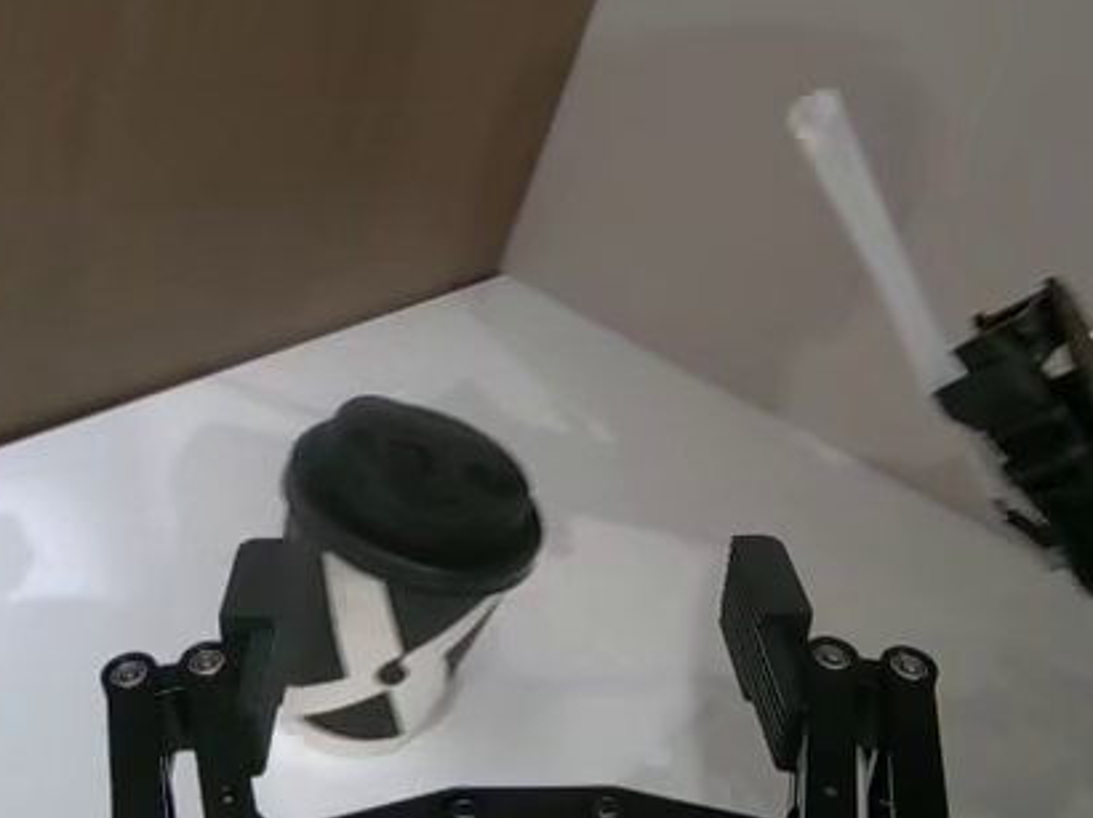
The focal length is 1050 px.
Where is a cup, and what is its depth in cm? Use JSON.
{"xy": [411, 510], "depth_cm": 32.3}
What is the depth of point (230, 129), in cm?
48.9
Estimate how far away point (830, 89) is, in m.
0.720
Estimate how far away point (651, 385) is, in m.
0.781
